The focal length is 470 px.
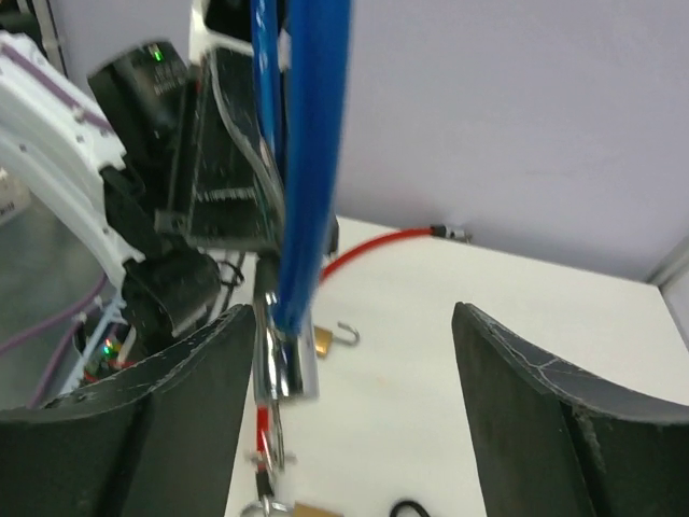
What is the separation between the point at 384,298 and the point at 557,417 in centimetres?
59.3

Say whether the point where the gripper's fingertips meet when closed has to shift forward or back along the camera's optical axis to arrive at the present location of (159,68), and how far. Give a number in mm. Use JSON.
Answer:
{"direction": "forward", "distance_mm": 148}

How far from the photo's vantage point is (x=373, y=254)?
718 millimetres

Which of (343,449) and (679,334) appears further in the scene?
(679,334)

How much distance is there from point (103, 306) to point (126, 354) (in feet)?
0.263

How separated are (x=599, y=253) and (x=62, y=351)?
0.823 meters

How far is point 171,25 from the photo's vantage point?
0.606 metres

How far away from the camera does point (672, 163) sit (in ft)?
2.182

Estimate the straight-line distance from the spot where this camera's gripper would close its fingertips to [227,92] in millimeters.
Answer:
133

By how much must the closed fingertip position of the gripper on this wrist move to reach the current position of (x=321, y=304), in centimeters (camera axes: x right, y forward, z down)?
(-3.4, 48.5, 4.5)

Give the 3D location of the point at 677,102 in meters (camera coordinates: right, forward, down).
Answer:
(0.445, 0.601, -0.208)

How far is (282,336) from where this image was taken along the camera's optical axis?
0.173 metres

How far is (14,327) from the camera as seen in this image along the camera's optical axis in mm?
529

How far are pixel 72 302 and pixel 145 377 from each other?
0.558 m

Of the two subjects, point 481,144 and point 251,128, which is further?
point 481,144

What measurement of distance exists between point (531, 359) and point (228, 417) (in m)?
0.074

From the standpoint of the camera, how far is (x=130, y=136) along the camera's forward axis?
313mm

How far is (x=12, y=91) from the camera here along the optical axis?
376mm

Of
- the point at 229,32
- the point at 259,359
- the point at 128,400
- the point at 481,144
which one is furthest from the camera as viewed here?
the point at 481,144

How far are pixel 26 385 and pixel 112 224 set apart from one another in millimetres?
241

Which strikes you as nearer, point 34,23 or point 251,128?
point 251,128

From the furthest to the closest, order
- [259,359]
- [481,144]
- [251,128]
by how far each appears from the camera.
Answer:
[481,144], [251,128], [259,359]

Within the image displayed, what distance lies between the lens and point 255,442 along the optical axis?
1.621ft

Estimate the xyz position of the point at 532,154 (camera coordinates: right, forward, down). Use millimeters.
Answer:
(280, 683, -155)

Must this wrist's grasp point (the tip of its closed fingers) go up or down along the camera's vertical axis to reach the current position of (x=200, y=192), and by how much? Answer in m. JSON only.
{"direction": "up", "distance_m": 0.049}

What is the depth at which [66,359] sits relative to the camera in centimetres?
51.5

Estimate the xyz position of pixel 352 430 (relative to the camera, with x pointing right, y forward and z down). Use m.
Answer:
(0.010, 0.522, 0.193)
